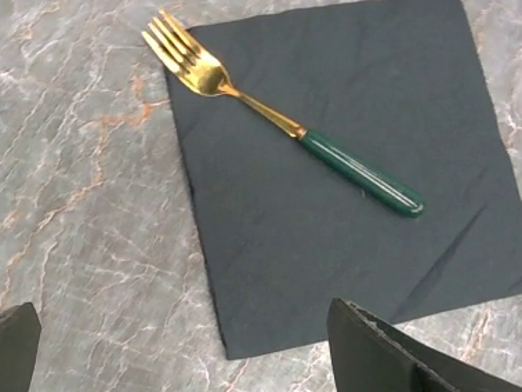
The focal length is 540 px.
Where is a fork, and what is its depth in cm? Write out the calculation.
Location: (181, 53)
Endpoints: (149, 30), (407, 216)
Size in pixels = √((407 - 149)² + (216 - 30)²) = 318 px
Real size ≈ 18.9 cm
Depth = focal length × real size / size in pixels = 540 × 18.9 / 318 = 32.1 cm
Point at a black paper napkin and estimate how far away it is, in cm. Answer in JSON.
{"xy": [383, 75], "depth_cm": 33.3}
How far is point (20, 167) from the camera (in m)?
0.305
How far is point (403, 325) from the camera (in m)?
0.314
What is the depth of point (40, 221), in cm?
30.2
